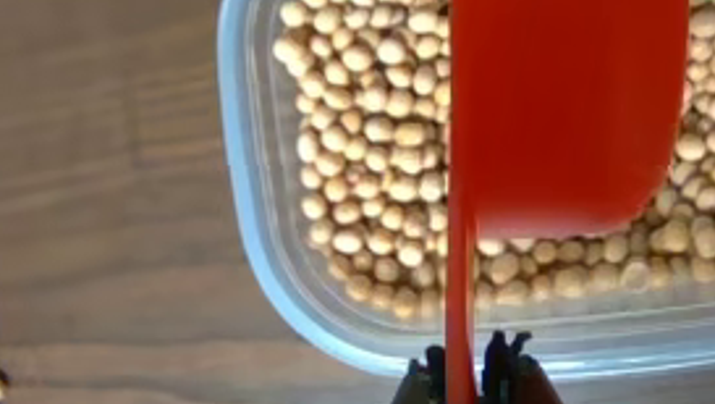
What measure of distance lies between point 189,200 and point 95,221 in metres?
0.034

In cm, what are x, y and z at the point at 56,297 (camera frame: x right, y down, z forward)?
(-9.8, 3.1, 29.7)

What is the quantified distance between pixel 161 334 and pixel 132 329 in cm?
1.0

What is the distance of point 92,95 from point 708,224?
198mm

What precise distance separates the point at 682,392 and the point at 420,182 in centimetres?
10.6

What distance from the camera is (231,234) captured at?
27.7 centimetres

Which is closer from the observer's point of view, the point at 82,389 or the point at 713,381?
the point at 713,381

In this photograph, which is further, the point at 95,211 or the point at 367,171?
the point at 95,211

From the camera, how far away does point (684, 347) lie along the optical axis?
0.573 ft

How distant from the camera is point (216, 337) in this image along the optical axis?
11.07 inches

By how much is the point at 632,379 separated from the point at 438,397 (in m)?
0.174

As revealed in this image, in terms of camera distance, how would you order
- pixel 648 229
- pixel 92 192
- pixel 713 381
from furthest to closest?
pixel 92 192 > pixel 713 381 > pixel 648 229

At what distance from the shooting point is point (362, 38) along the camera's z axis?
8.00 inches

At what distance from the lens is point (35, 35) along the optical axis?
0.292 metres

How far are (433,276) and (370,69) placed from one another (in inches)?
2.02

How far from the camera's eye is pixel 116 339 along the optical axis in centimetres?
29.1

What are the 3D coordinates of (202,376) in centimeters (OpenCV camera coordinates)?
(-4.8, 5.5, 28.4)

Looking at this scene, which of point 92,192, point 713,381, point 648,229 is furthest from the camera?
point 92,192

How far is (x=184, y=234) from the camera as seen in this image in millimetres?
282

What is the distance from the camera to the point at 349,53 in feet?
0.662

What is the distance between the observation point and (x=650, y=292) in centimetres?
19.0

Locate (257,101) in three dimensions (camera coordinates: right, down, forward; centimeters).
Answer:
(-2.2, -2.4, 19.8)

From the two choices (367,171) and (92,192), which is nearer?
(367,171)
